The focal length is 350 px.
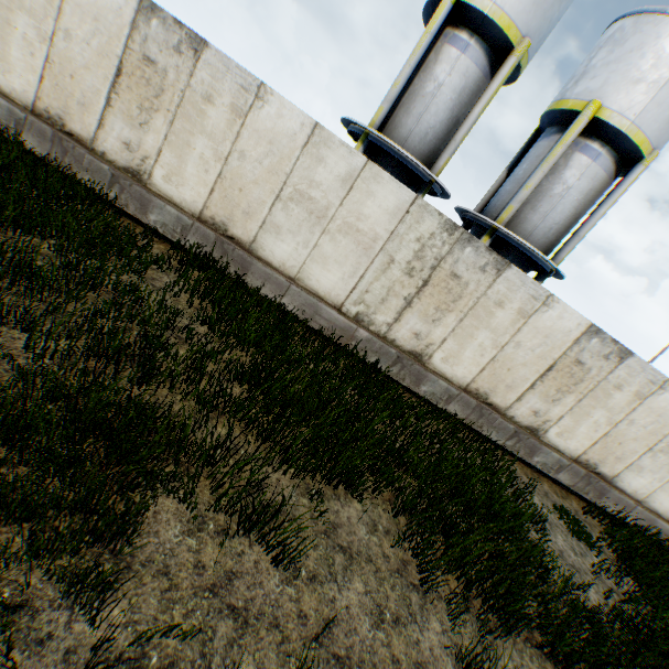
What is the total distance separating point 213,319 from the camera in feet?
18.8

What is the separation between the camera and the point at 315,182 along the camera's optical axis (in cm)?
715

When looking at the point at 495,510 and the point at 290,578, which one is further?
the point at 495,510

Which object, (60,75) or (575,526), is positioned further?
(575,526)

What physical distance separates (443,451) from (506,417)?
2997mm

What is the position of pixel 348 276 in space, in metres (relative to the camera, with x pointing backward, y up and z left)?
(-7.83, 1.32, -0.32)

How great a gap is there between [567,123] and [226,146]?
484 inches

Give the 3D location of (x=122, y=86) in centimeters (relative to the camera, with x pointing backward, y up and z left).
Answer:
(-668, 479, 408)

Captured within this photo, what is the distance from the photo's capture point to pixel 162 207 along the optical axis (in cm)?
743

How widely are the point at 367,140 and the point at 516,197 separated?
570 cm

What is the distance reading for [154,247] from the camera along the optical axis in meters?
7.27

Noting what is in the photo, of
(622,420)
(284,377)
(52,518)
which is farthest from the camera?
(622,420)

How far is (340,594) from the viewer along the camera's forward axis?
3465 mm

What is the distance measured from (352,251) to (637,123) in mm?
11232

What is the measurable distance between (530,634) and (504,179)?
51.5 feet

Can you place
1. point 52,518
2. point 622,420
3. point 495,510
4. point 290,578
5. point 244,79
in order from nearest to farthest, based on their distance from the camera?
point 52,518, point 290,578, point 495,510, point 244,79, point 622,420

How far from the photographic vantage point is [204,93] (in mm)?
6660

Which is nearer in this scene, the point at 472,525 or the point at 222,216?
the point at 472,525

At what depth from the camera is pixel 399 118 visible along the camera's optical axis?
12.1m

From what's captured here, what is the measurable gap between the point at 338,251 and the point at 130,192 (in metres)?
4.56

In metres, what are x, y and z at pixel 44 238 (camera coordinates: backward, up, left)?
(-5.20, 1.44, 4.32)

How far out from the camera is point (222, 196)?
24.1 feet

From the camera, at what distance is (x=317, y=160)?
6997 mm
